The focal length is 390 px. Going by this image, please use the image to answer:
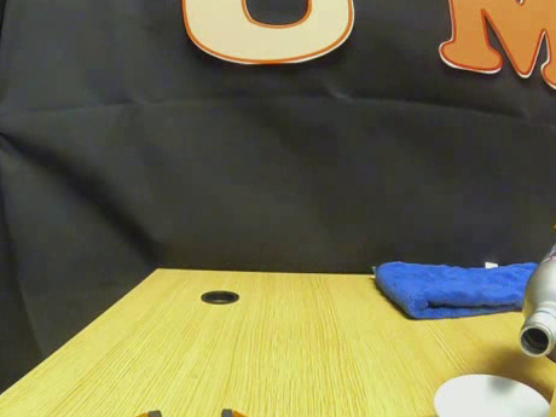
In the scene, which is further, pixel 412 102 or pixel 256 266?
pixel 256 266

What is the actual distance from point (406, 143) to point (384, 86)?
0.109 metres

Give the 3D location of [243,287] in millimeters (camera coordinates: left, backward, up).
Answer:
(53, -605, -142)

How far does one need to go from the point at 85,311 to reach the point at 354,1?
0.796 metres

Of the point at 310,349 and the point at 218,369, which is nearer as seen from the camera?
the point at 218,369

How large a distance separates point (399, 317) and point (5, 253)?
64.1 centimetres

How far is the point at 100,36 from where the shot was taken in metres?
0.567

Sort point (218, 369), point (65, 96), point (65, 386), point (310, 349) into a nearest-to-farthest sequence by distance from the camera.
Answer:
point (65, 386) → point (218, 369) → point (310, 349) → point (65, 96)

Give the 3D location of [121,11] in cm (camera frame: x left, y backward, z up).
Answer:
(24.4, -56.6, 41.0)

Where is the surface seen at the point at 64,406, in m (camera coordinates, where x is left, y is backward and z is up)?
(0.160, -0.229, -0.175)

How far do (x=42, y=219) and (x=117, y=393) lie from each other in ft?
1.465

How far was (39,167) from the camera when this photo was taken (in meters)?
0.567

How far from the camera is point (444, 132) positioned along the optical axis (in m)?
0.602

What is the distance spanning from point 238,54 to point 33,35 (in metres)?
0.367

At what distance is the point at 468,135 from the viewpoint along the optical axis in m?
0.599

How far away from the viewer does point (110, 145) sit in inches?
23.78

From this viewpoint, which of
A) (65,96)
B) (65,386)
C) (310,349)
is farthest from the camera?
(65,96)

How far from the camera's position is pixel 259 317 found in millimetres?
491

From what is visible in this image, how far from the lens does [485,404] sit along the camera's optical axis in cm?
19.0

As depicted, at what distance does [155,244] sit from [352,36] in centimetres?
53.3

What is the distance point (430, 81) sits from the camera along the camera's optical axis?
58.3 cm

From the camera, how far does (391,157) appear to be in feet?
2.024

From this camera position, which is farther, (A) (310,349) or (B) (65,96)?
(B) (65,96)
